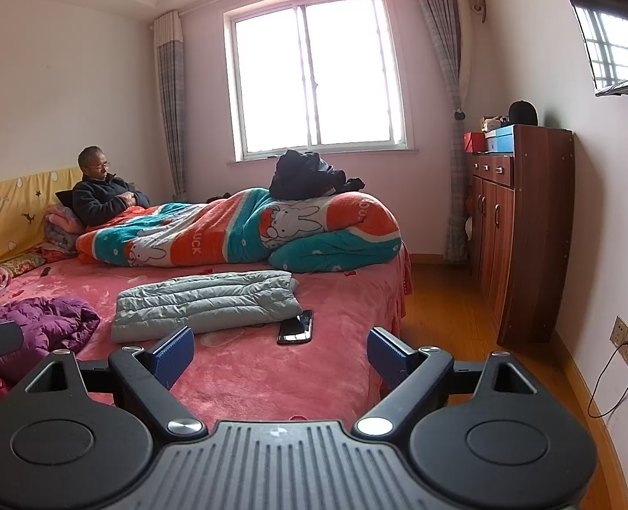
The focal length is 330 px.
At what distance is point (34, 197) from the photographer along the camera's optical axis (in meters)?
1.515

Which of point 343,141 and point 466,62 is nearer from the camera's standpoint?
point 466,62

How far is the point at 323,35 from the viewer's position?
203.2cm

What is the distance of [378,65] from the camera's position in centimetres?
196.8

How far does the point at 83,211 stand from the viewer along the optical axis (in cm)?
150.5

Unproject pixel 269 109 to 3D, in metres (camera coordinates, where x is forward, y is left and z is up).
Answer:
(2.374, 0.333, 1.140)

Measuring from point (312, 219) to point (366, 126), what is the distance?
143.1 centimetres

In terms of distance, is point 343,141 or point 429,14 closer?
point 429,14

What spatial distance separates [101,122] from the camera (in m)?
2.071

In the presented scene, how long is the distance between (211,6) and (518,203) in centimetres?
280.9

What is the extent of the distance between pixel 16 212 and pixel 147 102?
1.620 metres

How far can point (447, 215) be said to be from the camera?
81.66 inches

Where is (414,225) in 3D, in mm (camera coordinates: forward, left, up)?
(2193, -693, 205)

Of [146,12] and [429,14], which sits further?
[146,12]

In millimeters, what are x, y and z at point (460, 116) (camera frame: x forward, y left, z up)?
(1749, -910, 850)

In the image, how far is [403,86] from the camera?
6.233 feet

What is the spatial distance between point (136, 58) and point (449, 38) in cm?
256.9

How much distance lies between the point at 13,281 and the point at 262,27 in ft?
8.290

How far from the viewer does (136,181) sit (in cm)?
248.1

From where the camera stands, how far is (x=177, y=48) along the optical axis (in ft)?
7.666

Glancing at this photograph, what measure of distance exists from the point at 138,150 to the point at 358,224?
2369mm
